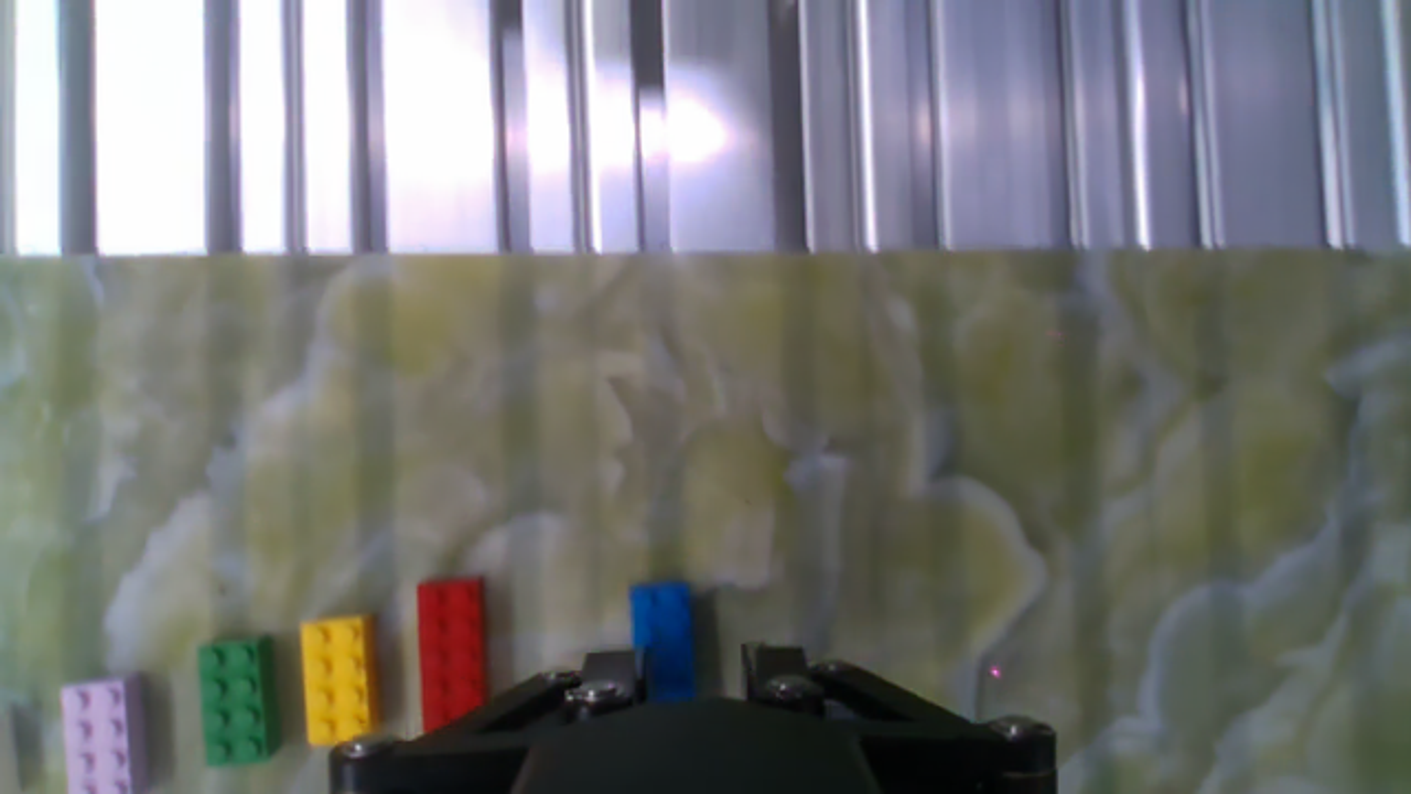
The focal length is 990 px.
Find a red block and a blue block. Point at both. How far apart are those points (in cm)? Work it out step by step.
Red block: pixel (448, 598), depth ≈ 26.8 cm
Blue block: pixel (664, 638), depth ≈ 27.0 cm
Difference in the image plane ≈ 5.9 cm
Depth difference = 27.0 - 26.8 = 0.2 cm
Distance = sqrt(difference in the image plane^2 + depth difference^2) = sqrt(5.9^2 + 0.2^2) = 5.9 cm
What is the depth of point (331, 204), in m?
0.28
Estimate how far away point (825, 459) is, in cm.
28.4
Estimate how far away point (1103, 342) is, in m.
0.29
